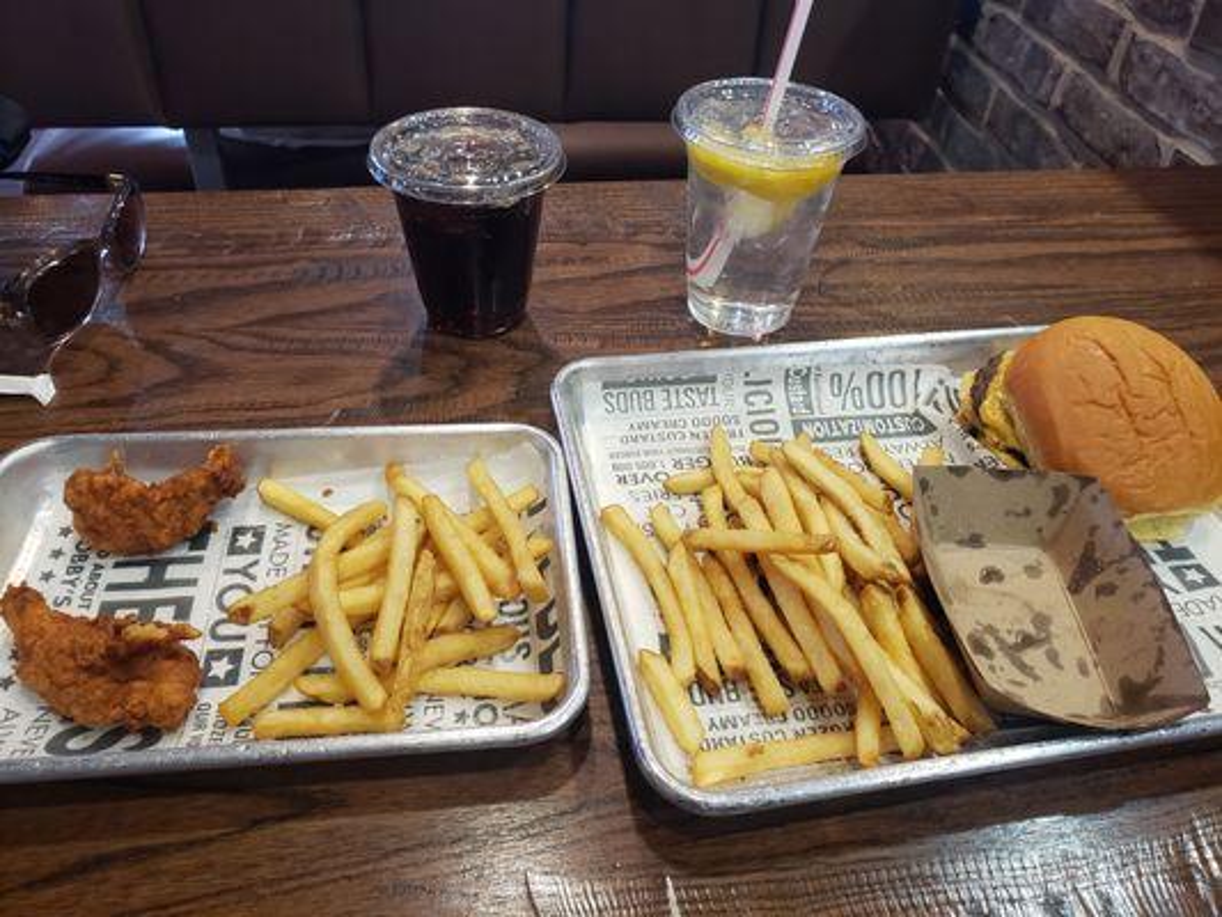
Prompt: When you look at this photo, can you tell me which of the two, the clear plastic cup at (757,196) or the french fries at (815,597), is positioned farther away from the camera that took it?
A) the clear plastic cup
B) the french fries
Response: A)

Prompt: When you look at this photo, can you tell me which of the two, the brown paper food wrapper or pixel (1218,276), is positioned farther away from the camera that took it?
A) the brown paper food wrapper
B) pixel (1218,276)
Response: B)

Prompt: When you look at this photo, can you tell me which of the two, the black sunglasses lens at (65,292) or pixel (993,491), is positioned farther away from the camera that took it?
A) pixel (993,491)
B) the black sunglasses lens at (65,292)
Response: B)

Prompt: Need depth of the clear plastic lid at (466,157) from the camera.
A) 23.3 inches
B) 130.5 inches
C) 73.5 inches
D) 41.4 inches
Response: A)

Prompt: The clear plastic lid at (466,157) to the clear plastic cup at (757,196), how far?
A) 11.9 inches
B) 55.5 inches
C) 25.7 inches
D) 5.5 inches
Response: D)

